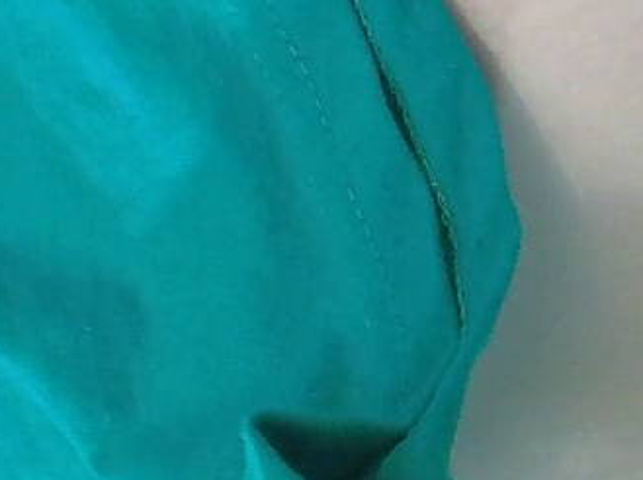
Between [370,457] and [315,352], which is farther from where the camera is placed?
[315,352]

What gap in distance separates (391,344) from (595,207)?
0.035m

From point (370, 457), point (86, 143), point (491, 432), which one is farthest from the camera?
point (86, 143)

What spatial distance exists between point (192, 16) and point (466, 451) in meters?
0.079

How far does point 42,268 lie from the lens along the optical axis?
5.84 inches

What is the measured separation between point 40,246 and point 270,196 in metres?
0.052

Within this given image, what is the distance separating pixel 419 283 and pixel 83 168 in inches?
2.59

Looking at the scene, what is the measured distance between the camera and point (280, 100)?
118 millimetres

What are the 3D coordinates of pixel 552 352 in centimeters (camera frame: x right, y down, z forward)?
(3.3, 1.6, 10.8)

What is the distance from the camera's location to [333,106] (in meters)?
0.113

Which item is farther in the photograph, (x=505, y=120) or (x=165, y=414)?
(x=165, y=414)

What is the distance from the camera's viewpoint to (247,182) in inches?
4.83

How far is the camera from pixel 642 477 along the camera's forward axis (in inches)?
4.12

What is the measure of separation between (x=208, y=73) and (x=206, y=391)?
5.4cm

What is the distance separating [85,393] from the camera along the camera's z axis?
14.5cm

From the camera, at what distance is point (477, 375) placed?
4.50 inches

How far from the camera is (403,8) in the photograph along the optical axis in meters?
0.106

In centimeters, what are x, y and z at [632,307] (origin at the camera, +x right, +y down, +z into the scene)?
(4.2, 0.9, 10.1)

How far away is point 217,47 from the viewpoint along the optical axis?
121 millimetres

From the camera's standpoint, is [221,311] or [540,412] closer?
[540,412]

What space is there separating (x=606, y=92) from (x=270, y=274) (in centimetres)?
5.8

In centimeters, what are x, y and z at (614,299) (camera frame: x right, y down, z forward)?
(4.0, 0.8, 10.2)

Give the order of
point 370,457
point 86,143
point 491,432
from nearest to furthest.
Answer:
1. point 370,457
2. point 491,432
3. point 86,143
